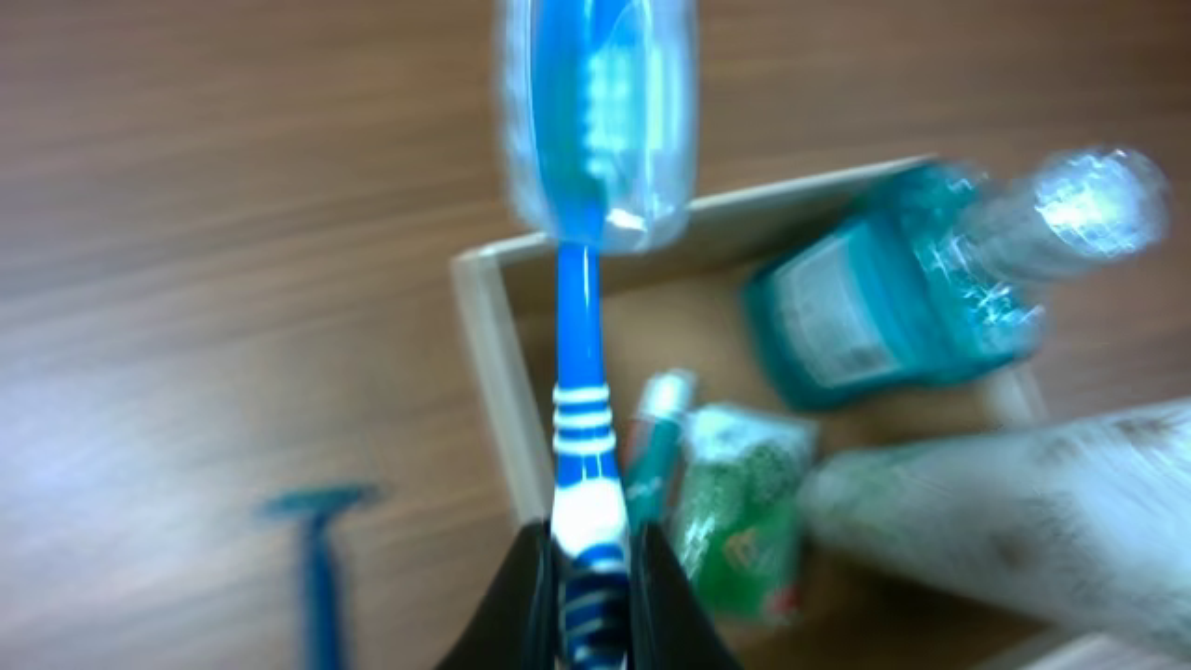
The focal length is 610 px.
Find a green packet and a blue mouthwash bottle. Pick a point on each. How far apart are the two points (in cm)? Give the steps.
Green packet: pixel (737, 523), depth ≈ 26.9 cm
Blue mouthwash bottle: pixel (899, 306), depth ≈ 21.4 cm
Difference in the image plane ≈ 10.5 cm
Depth difference = 26.9 - 21.4 = 5.5 cm
Total distance = sqrt(difference in the image plane^2 + depth difference^2) = sqrt(10.5^2 + 5.5^2) = 11.9 cm
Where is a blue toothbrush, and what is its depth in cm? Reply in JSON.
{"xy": [561, 112], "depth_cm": 9.8}
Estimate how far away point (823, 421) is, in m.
0.317
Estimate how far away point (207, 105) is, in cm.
29.3
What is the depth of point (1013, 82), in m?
0.401
